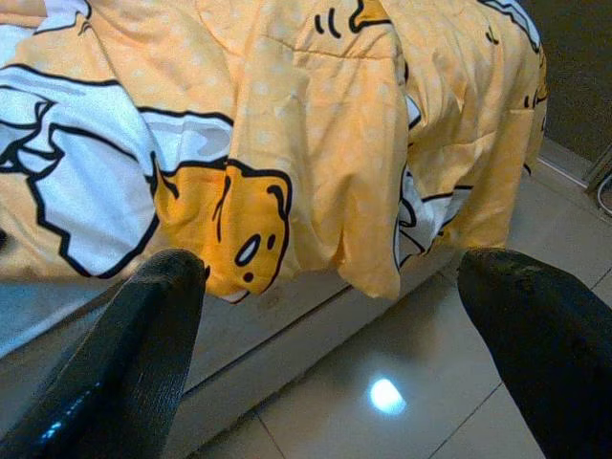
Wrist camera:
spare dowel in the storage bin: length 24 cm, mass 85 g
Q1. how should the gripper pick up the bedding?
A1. pinch a loose fold and lift gently

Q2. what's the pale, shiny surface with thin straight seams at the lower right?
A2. It's a tiled floor.

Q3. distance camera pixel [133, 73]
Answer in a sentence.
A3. The camera sees pixel [133, 73] at a depth of 34.9 centimeters.

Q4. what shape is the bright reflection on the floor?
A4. roughly oval

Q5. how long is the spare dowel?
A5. 24 cm

